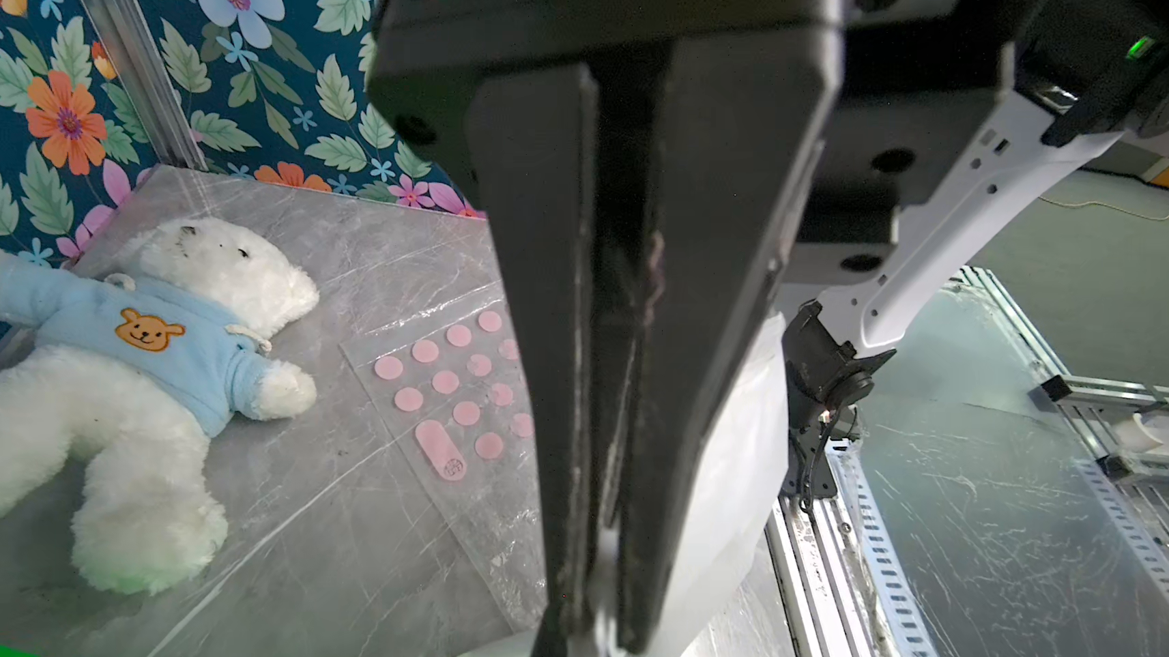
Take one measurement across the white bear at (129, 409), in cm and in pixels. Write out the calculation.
Real size ≈ 24.3 cm
Opposite edges: (125, 592), (134, 259)
Size in pixels = √((134 − 125)² + (592 − 259)²) = 333 px
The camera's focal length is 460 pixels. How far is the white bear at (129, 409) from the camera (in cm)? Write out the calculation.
Distance from the camera = focal length × real size / size in pixels = 460 × 24.3 / 333 = 33.6 cm
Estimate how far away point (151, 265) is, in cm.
36.0
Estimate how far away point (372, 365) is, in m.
0.468
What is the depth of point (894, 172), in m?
0.076
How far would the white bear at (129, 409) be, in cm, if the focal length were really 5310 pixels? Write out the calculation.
Distance from the camera = focal length × real size / size in pixels = 5310 × 24.3 / 333 = 387.5 cm
